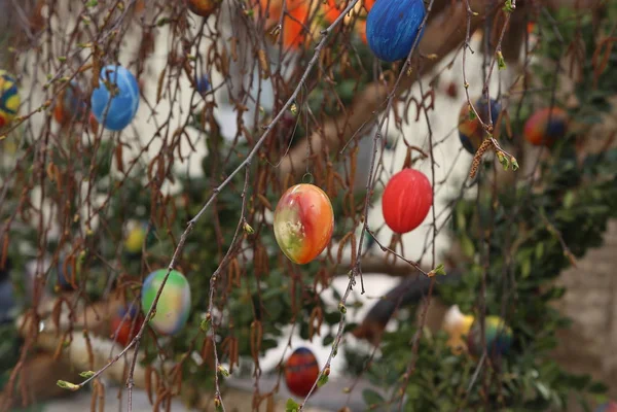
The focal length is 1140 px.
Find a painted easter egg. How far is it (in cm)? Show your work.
Pixel: (303, 222)
Opposite edges: (300, 264), (306, 183)
Size in pixels = √((306 - 300)² + (264 - 183)²) = 81 px
True size ≈ 6.1 cm
Distance from the camera = focal length · true size / size in pixels = 1140 · 6.1 / 81 = 85.9 cm
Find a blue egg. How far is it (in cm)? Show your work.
Pixel: (118, 100)
Opposite edges: (112, 130), (118, 66)
Size in pixels = √((118 - 112)² + (130 - 66)²) = 64 px
True size ≈ 6.2 cm
Distance from the camera = focal length · true size / size in pixels = 1140 · 6.2 / 64 = 110.4 cm
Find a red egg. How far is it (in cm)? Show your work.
Pixel: (406, 200)
Opposite edges: (397, 232), (415, 170)
Size in pixels = √((415 - 397)² + (232 - 170)²) = 65 px
True size ≈ 5.5 cm
Distance from the camera = focal length · true size / size in pixels = 1140 · 5.5 / 65 = 96.5 cm
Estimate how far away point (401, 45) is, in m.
0.93
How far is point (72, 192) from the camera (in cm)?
111.0
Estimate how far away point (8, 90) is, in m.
1.18
